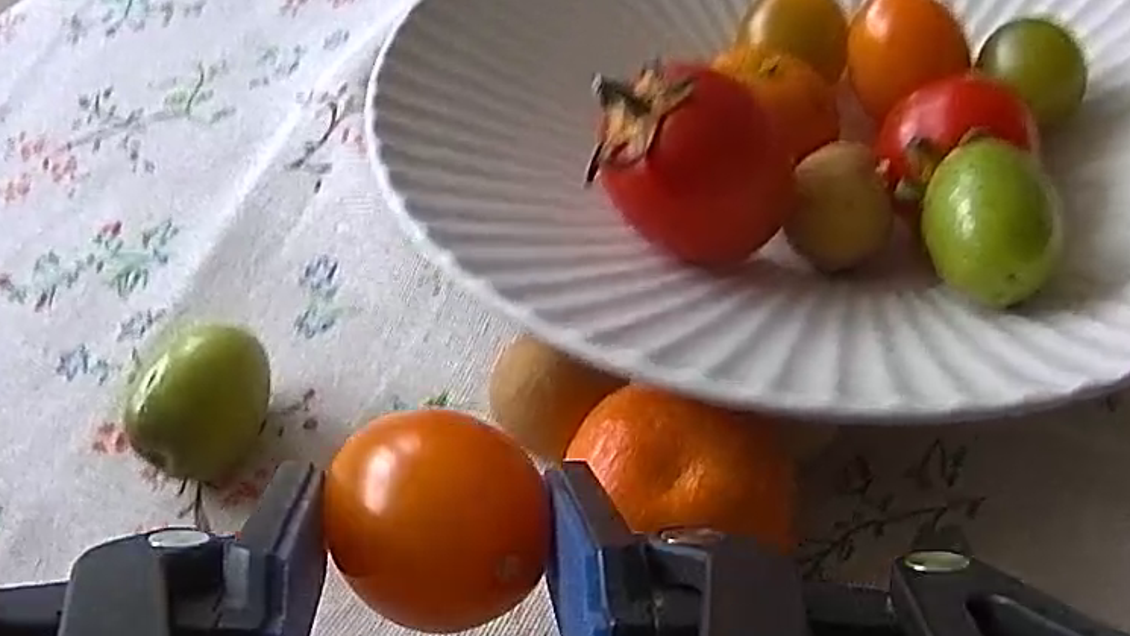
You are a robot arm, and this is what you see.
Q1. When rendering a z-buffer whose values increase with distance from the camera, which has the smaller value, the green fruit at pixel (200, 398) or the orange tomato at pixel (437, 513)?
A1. the orange tomato

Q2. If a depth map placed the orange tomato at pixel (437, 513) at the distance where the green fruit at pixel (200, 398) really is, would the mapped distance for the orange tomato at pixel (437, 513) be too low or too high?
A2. too high

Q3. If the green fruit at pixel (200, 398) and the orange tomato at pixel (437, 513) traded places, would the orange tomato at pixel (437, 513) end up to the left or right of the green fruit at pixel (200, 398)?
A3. left

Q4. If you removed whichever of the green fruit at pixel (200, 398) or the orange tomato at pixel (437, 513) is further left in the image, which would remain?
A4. the orange tomato

